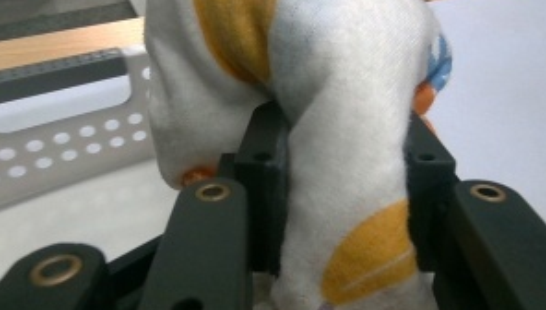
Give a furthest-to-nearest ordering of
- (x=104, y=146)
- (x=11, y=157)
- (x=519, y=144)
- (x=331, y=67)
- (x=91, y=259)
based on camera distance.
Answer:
(x=519, y=144) → (x=104, y=146) → (x=11, y=157) → (x=331, y=67) → (x=91, y=259)

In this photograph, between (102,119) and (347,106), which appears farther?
(102,119)

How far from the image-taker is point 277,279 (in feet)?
0.29

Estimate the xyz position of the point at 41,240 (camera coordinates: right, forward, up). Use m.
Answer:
(-0.138, 0.246, -0.052)

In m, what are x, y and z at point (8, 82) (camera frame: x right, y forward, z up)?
(-0.135, 0.216, 0.037)

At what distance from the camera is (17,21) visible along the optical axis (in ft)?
4.76

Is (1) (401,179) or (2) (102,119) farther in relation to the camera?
(2) (102,119)

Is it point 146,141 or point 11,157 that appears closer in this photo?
point 11,157

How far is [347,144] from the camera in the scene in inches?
3.23

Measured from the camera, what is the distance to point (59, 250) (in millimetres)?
66

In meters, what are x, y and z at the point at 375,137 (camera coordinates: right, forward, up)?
(0.021, 0.081, 0.004)

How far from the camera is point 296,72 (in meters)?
0.09

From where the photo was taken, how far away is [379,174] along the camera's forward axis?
8.0 cm

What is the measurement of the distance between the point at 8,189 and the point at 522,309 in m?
0.28

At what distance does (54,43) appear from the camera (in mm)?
397

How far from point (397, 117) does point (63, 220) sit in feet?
0.78

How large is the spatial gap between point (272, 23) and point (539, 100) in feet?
1.35

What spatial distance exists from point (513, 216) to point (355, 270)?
0.104ft

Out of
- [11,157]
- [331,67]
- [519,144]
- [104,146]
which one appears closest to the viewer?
[331,67]

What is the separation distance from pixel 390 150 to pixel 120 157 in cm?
23.6

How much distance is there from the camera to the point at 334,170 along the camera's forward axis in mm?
82

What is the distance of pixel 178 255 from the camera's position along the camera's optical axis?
0.206ft

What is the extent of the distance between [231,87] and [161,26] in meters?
0.03
